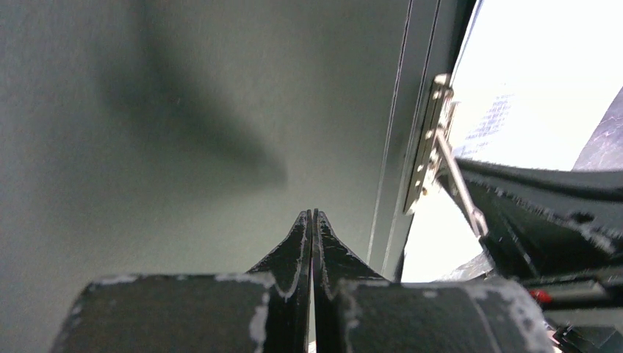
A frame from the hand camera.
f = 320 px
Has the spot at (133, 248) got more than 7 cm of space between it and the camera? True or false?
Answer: true
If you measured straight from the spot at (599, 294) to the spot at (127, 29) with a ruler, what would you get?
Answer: About 23.4 cm, straight-line.
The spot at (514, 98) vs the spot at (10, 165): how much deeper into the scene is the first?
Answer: The spot at (514, 98) is farther by 11.6 cm.
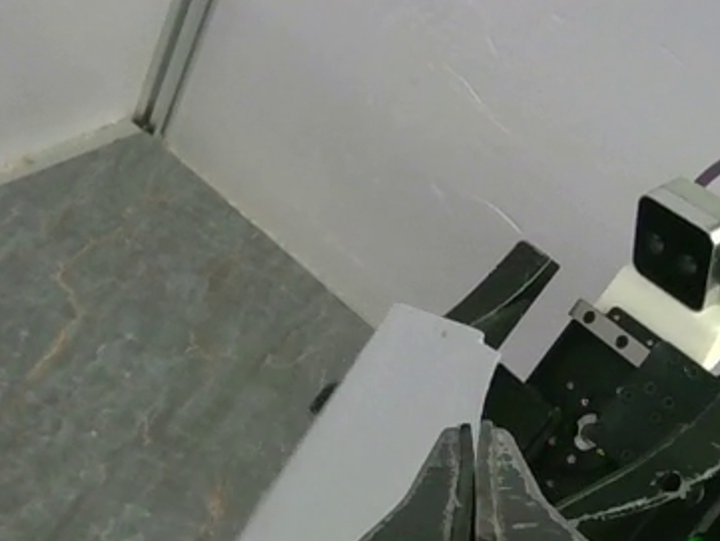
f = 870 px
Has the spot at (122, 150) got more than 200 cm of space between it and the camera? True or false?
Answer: false
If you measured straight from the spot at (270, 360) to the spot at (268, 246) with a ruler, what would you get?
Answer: About 14.7 cm, straight-line.
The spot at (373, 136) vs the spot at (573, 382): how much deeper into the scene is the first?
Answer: The spot at (373, 136) is farther by 48.7 cm.
